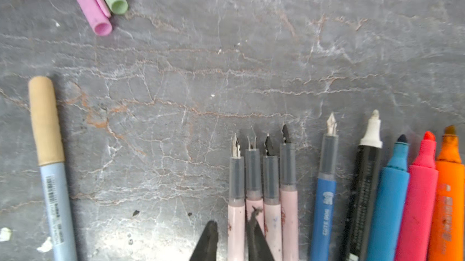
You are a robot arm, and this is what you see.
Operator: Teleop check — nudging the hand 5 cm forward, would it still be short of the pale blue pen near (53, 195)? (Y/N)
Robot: N.
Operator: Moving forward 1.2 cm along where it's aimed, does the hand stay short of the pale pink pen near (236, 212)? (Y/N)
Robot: Y.
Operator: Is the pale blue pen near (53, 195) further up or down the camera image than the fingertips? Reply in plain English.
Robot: The pale blue pen near (53, 195) is further up in the camera image.
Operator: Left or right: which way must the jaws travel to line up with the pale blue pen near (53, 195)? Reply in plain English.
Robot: Pretty sure it's left.
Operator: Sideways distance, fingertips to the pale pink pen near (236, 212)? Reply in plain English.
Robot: About 0.4 cm to the right, I think.
